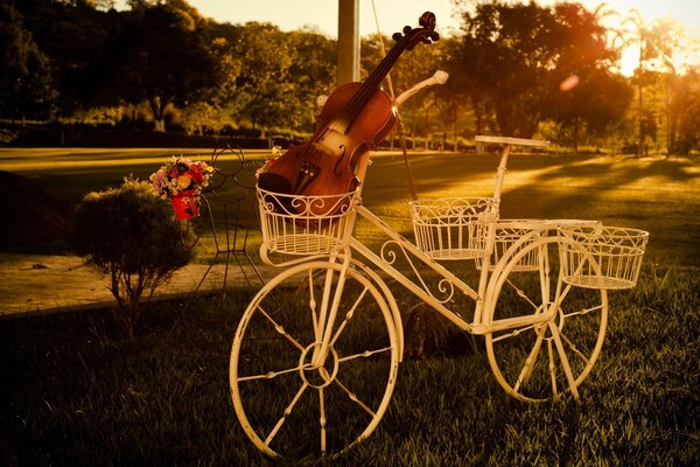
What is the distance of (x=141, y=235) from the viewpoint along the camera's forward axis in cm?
578

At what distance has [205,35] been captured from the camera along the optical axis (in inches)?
2398

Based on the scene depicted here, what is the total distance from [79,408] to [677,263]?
8.59 metres

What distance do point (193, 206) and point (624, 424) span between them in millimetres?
2951

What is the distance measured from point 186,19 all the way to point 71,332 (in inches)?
2151

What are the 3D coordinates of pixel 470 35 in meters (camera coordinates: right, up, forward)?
(9.26, 15.16, 56.78)

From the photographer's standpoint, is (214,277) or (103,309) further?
(214,277)

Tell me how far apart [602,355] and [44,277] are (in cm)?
589

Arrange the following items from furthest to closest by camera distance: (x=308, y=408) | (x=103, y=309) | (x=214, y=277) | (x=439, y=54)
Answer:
(x=439, y=54) → (x=214, y=277) → (x=103, y=309) → (x=308, y=408)

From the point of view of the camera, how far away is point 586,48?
5500cm

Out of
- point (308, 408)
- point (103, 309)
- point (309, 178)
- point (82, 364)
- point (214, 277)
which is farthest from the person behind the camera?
point (214, 277)

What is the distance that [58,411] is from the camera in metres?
4.19

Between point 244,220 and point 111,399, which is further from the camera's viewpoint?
point 244,220

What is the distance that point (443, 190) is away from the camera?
71.7ft

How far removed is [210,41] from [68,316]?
2554 inches

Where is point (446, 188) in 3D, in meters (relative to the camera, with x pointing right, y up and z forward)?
(2.93, 1.37, 22.53)

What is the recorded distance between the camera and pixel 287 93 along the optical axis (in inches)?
2702

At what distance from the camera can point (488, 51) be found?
55.1 m

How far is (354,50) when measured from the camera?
24.0 ft

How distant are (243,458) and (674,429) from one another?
2.42 meters

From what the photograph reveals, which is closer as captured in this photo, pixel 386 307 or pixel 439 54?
pixel 386 307

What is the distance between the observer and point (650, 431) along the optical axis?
401cm

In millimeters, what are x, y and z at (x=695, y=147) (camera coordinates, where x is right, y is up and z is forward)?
(31555, 7822, 67562)
